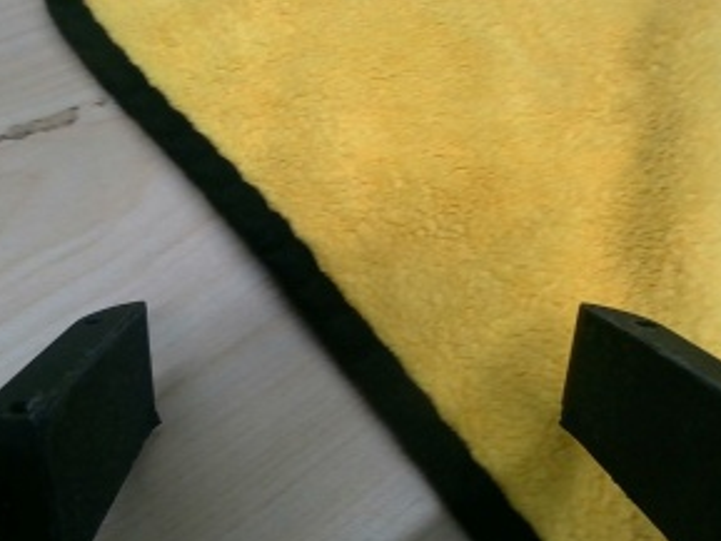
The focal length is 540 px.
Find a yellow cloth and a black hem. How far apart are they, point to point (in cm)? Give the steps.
Yellow cloth: at (532, 160), depth: about 13.7 cm
Black hem: at (333, 322), depth: about 11.5 cm
Difference in the image plane: about 6.5 cm
Depth difference = 13.7 - 11.5 = 2.2 cm
Straight-line distance = sqrt(difference in the image plane^2 + depth difference^2) = sqrt(6.5^2 + 2.2^2) = 6.9 cm
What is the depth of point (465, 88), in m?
0.146
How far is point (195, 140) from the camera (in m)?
0.133
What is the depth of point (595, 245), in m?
0.128
